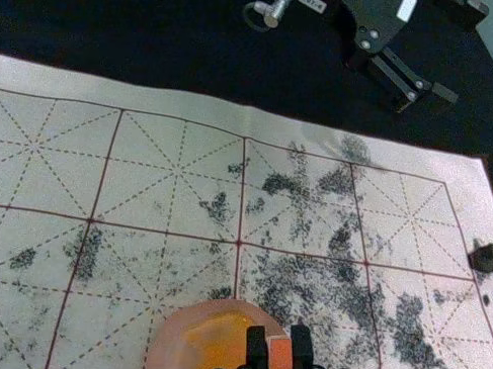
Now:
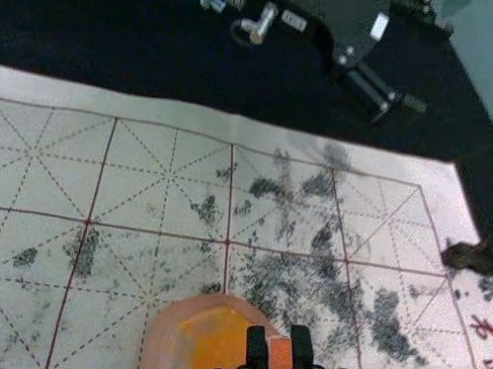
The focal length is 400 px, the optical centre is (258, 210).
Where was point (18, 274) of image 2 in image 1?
[15, 277]
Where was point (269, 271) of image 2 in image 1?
[284, 274]
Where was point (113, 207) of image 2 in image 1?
[118, 205]
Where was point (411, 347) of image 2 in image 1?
[436, 357]
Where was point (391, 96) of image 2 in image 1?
[418, 85]
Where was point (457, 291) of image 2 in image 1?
[485, 297]
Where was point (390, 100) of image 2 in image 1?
[417, 89]
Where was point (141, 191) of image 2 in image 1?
[147, 187]
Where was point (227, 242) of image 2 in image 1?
[238, 242]
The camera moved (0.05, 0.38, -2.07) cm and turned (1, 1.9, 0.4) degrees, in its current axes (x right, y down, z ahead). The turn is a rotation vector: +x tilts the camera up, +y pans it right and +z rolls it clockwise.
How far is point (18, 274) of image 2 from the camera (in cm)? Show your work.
Same point in image 1: (15, 277)
Lens distortion: small
Without the rotation = (15, 277) rotated by (-1, -1.9, -0.4) degrees = (-4, 287)
Shift in x = -4 - 18 = -22 px
Pixels from centre = -4 - 258 = -262 px
Depth = (focal length * move right - pixels from centre * move ahead) / shift = (400 * 0.05 - (-262) * (-2.07)) / (-22) = (20 - 542.34) / (-22) = -522.34 / (-22) = 23.7 cm
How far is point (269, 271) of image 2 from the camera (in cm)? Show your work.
Same point in image 1: (284, 274)
Lens distortion: small
Without the rotation = (284, 274) rotated by (-1, -1.9, -0.4) degrees = (271, 281)
Shift in y = 281 - 271 = 10 px
Pixels from centre = 281 - 210 = 71 px
Depth = (focal length * move down - pixels from centre * move ahead) / shift = (400 * 0.38 - 71 * (-2.07)) / 10 = (152 - (-146.97)) / 10 = 298.97 / 10 = 29.9 cm
